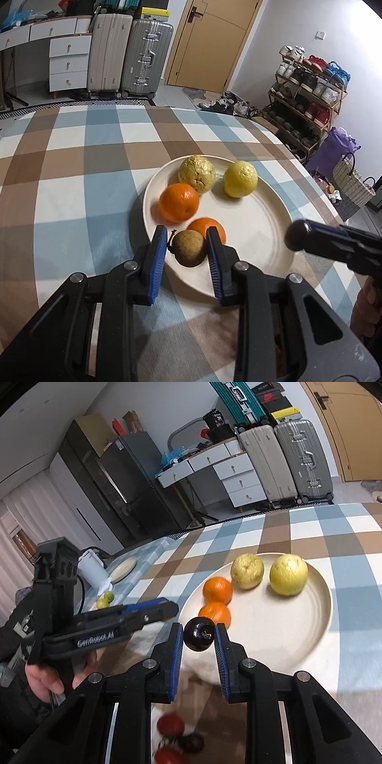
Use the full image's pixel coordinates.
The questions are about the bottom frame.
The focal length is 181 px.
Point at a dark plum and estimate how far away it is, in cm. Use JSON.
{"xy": [199, 634], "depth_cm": 11.9}
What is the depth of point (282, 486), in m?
1.274
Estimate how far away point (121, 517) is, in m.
2.388
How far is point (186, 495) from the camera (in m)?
2.028
